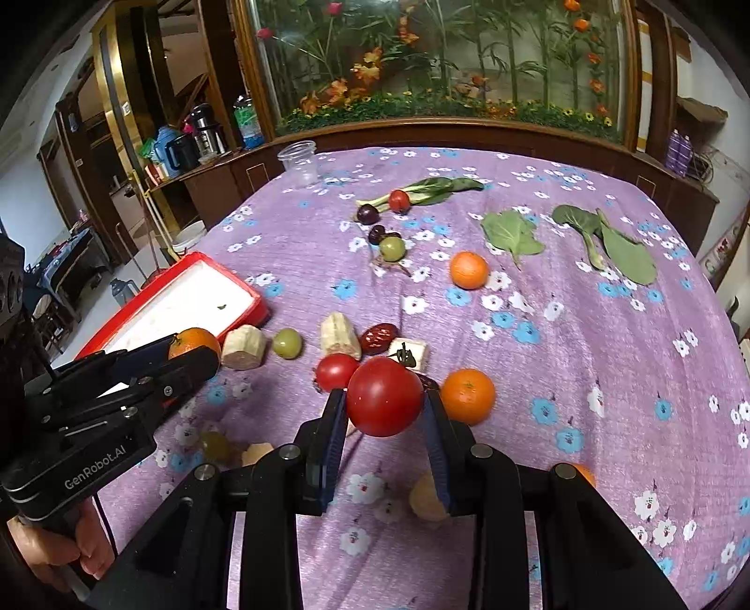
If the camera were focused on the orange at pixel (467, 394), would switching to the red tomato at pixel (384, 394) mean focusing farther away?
no
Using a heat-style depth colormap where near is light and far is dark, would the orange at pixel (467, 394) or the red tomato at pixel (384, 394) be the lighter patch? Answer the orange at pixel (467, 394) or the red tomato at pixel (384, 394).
the red tomato
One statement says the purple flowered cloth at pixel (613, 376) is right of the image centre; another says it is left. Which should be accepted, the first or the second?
the first
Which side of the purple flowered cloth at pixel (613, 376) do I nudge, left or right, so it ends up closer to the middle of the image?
right
